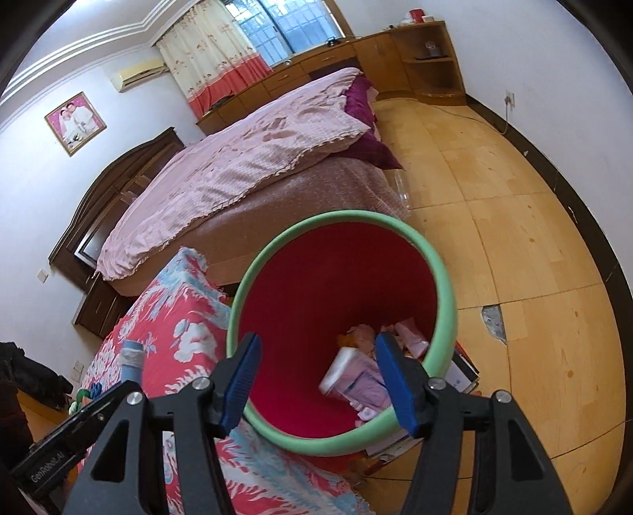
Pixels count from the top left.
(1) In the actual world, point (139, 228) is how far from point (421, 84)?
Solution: About 99.9 in
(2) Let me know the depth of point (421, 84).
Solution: About 62.6 in
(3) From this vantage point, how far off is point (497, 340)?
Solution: About 21.0 in
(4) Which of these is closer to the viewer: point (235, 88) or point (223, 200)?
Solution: Point (223, 200)
